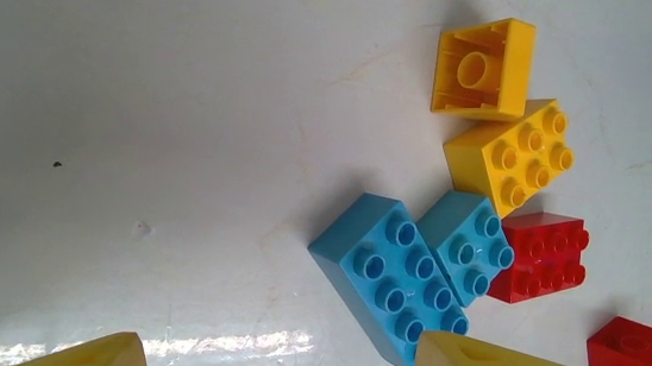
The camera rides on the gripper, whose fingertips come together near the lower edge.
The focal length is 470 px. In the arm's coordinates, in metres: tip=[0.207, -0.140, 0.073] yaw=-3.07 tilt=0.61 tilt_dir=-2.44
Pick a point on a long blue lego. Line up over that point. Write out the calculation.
Long blue lego: at (372, 254)
Where the gripper would land: (185, 278)
Offset right in the picture ≈ 0.054 m
Offset up in the picture ≈ 0.005 m
Picture right, in the arm's axes = (cos(yaw), sin(yaw)) = (cos(-3.07), sin(-3.07)) = (-0.997, -0.072)
Picture up, in the arm's axes = (-sin(yaw), cos(yaw)) = (0.072, -0.997)
Move = offset right · picture right + offset up · picture up = 0.054 · (-0.997, -0.072) + 0.005 · (0.072, -0.997) = (-0.053, -0.009) m
New position = tip + move = (0.207, -0.140) + (-0.053, -0.009) = (0.154, -0.149) m
Length of the move = √((-0.053)² + (-0.009)²) = 0.054 m
Lined up to begin with (within 0.02 m)? 0.054 ≥ 0.02, so no
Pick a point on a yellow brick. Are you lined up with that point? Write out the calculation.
Yellow brick: at (483, 58)
Where the gripper would land: (185, 278)
Offset right in the picture ≈ 0.106 m
Offset up in the picture ≈ 0.070 m
Picture right, in the arm's axes = (cos(yaw), sin(yaw)) = (cos(-3.07), sin(-3.07)) = (-0.997, -0.072)
Picture up, in the arm's axes = (-sin(yaw), cos(yaw)) = (0.072, -0.997)
Move = offset right · picture right + offset up · picture up = 0.106 · (-0.997, -0.072) + 0.070 · (0.072, -0.997) = (-0.101, -0.077) m
New position = tip + move = (0.207, -0.140) + (-0.101, -0.077) = (0.106, -0.217) m
Length of the move = √((-0.101)² + (-0.077)²) = 0.127 m
Lined up (within 0.02 m)? 0.127 ≥ 0.02, so no
